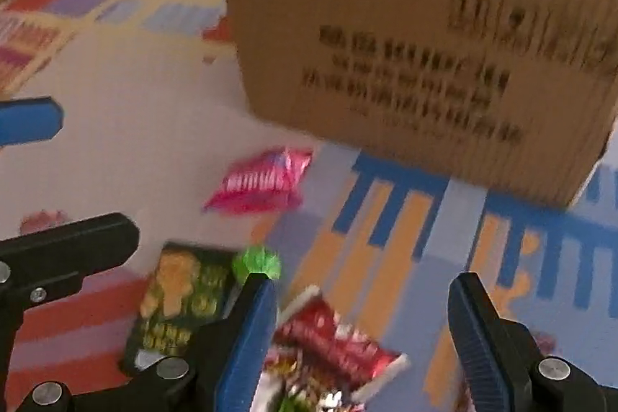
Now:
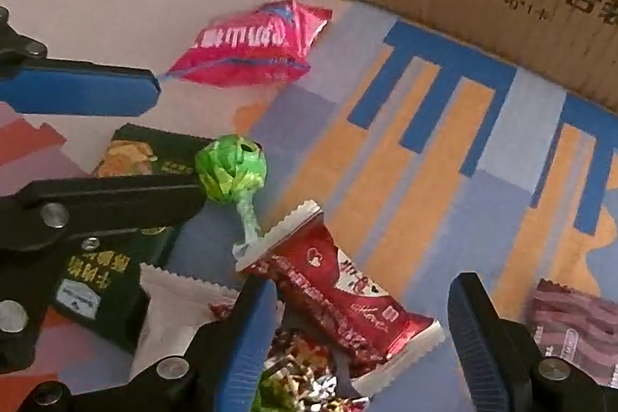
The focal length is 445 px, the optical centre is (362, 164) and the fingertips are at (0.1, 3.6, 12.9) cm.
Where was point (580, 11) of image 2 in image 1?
[484, 136]
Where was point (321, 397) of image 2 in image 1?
[333, 404]
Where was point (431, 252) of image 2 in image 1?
[396, 313]
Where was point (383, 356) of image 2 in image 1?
[369, 376]
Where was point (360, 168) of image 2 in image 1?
[343, 261]
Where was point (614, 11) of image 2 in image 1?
[506, 133]
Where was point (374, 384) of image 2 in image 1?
[366, 395]
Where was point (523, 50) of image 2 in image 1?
[451, 164]
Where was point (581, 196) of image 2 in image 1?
[501, 262]
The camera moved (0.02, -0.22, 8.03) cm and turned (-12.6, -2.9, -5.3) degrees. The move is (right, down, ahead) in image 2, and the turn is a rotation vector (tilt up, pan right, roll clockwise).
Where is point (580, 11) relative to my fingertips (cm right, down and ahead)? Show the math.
Same point in image 1: (484, 136)
Lens distortion: too large to triangulate
Depth by eye ≈ 14.7 cm
Right of the camera ≈ 8.2 cm
Down from the camera ≈ -5.8 cm
Offset = (right, down, depth) − fingertips = (8.2, -5.8, 14.7) − (0.1, 3.6, 12.9) = (8.1, -9.4, 1.8) cm
Between the fingers? no
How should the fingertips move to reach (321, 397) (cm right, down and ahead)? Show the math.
Same point in image 1: (333, 404)
Lens distortion: too large to triangulate
Depth by eye ≈ 11.4 cm
Right of the camera ≈ -1.2 cm
Down from the camera ≈ 6.6 cm
Offset = (right, down, depth) − fingertips = (-1.2, 6.6, 11.4) − (0.1, 3.6, 12.9) = (-1.3, 3.0, -1.5) cm
Between the fingers? no
